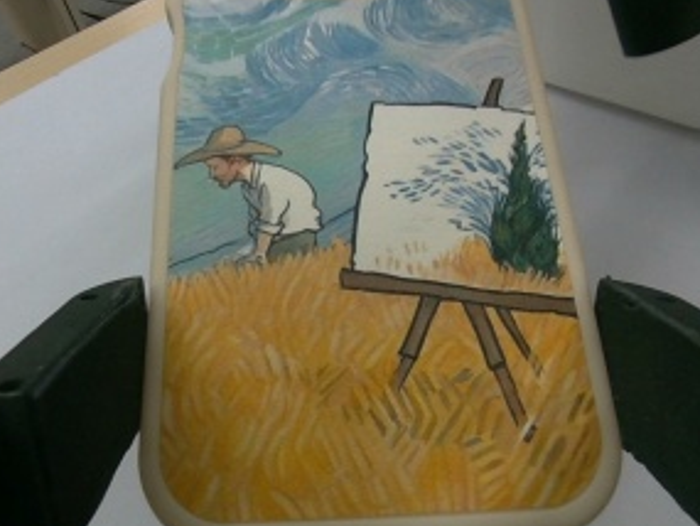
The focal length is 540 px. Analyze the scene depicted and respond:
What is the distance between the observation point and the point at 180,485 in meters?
0.076

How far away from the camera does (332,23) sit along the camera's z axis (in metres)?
0.112

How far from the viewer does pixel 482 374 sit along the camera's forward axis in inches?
3.28

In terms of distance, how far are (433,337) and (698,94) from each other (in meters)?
0.249

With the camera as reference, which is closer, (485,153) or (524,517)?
(524,517)

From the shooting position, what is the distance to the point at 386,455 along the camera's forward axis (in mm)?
78

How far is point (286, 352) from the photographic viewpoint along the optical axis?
0.271 feet

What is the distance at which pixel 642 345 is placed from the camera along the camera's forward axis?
80 millimetres

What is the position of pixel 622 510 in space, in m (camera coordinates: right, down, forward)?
(0.090, 0.082, 0.179)

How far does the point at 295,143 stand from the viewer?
0.328 feet

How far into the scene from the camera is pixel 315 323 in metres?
0.085

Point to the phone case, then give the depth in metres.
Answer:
[369,281], 0.088 metres

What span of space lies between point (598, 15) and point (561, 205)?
22.1cm

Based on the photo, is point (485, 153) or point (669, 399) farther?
point (485, 153)

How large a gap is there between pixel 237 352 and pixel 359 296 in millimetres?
21

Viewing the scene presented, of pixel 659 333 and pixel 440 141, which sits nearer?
pixel 659 333

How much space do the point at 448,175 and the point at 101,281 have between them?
217 mm

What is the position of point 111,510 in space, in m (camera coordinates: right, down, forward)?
(-0.086, 0.089, 0.186)
